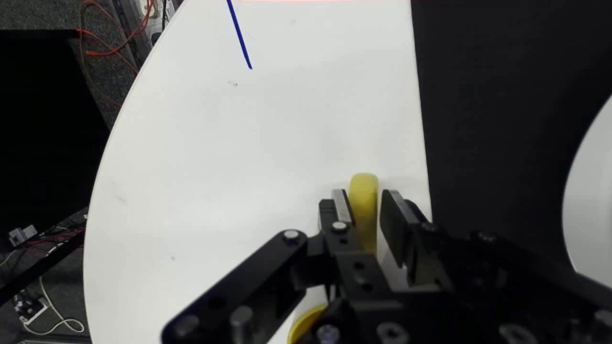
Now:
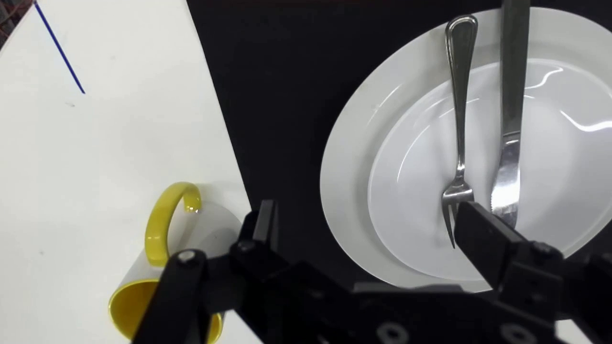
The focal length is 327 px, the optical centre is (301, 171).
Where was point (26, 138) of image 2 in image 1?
[179, 125]
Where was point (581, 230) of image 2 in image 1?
out of view
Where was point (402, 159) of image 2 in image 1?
out of view
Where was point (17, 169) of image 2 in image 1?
[165, 161]
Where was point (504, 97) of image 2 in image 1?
out of view
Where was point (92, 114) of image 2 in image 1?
[255, 94]
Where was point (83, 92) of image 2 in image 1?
[250, 68]
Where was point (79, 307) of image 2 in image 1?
hidden
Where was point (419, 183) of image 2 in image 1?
out of view
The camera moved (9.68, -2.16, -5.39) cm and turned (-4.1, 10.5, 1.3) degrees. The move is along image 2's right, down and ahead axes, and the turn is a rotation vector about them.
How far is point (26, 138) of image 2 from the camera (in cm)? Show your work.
Match in image 1: (179, 125)
Lens distortion: small
Corrected for the turn = (179, 125) rotated by (4.1, -10.5, -1.3) degrees = (101, 99)
Parallax in x = 101 - 26 = 75 px
Pixels from centre = 101 - 301 = -200 px
Depth = (focal length × move right - pixels from centre × move ahead) / parallax = (327 × 9.68 - (-200) × (-5.39)) / 75 = (3165.36 - 1078) / 75 = 2087.36 / 75 = 27.8 cm
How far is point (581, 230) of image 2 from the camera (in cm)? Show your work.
Match in image 1: out of view, so can't triangulate
Depth by eye ≈ 27.0 cm
